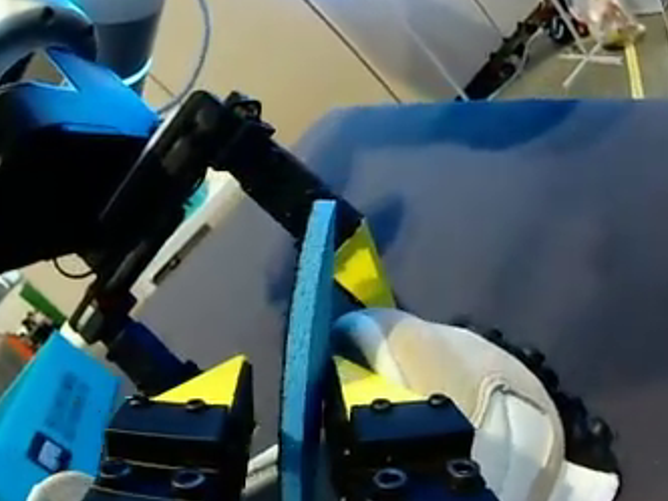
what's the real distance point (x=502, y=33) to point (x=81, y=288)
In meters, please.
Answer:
2.95 meters.
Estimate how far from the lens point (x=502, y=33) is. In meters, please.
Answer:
2.13 meters.
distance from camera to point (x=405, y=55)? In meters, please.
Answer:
1.99 meters.
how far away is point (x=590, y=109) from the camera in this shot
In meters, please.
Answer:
0.28 meters.
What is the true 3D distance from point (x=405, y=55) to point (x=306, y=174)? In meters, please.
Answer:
2.10 meters.
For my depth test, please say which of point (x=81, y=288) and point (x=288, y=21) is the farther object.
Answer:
Point (x=81, y=288).
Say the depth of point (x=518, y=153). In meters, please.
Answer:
0.32 meters.
